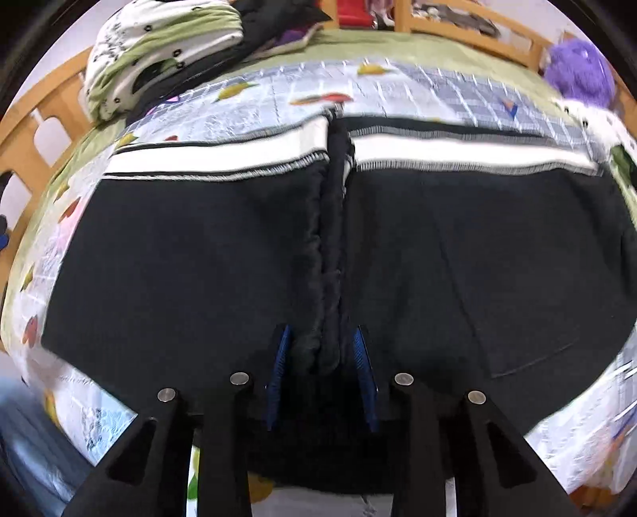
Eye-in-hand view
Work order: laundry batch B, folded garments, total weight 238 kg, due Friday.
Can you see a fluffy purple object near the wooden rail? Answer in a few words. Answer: Yes, at the upper right.
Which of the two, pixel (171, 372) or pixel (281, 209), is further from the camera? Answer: pixel (281, 209)
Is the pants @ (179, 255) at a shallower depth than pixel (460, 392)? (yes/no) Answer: no
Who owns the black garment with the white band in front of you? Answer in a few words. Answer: Can't tell from the photo.
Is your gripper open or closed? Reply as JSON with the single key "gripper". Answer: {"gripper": "open"}
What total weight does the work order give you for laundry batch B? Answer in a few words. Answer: 238 kg
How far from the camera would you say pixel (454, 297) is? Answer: 5.0 in
